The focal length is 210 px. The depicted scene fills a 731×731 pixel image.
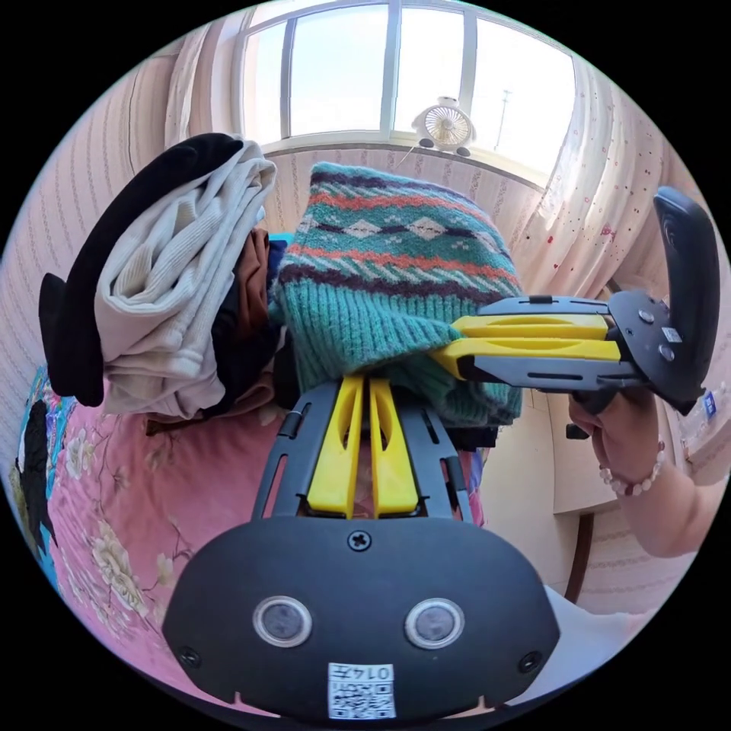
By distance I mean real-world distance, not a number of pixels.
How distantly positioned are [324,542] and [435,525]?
0.099ft

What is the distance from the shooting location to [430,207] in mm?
244

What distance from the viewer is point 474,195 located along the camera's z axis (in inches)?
34.12

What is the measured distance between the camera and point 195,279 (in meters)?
0.140

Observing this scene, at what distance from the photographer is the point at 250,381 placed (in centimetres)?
26.1

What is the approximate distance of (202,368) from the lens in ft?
0.600

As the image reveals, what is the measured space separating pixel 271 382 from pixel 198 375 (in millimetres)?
110

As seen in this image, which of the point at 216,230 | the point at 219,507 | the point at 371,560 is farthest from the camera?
the point at 219,507

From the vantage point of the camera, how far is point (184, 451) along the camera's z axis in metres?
0.271

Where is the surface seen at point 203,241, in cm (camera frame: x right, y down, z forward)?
(-15.1, -12.2, 14.0)

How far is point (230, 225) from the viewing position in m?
0.166

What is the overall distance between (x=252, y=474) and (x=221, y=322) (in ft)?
0.706

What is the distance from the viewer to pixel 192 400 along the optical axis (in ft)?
0.723

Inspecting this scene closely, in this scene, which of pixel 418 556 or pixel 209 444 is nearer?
pixel 418 556

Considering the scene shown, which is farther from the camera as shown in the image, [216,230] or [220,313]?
[220,313]

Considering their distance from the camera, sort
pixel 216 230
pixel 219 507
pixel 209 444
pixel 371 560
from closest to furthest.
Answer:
pixel 371 560, pixel 216 230, pixel 219 507, pixel 209 444

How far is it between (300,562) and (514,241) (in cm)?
157.6

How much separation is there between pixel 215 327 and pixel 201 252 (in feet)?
0.266

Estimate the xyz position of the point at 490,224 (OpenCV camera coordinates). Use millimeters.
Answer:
(194, -235, 255)

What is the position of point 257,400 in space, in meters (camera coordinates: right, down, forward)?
(-0.164, 0.040, 0.294)

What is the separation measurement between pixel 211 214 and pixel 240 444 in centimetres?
30.8

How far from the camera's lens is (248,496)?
249 mm

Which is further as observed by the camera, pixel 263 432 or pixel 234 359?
pixel 263 432
